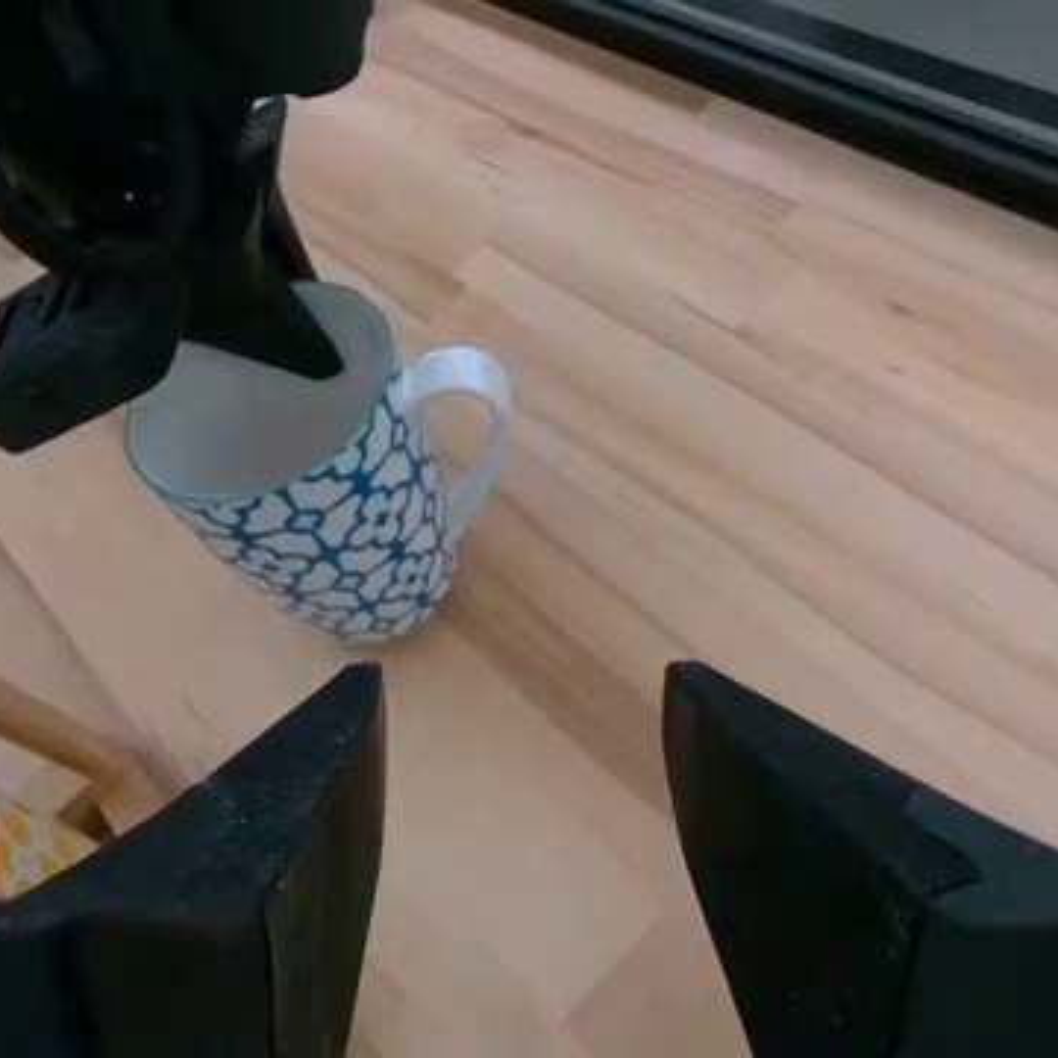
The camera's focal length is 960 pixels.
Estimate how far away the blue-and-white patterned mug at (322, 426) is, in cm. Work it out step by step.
Real span ≈ 9.2 cm
Edges: (247, 581), (380, 309)
Apparent span = √((380 - 247)² + (581 - 309)²) = 303 px
Depth = focal length × real span / apparent span = 960 × 9.2 / 303 = 29.1 cm
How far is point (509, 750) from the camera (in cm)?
32.7
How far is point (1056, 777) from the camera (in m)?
0.280
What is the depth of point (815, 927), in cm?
7.3
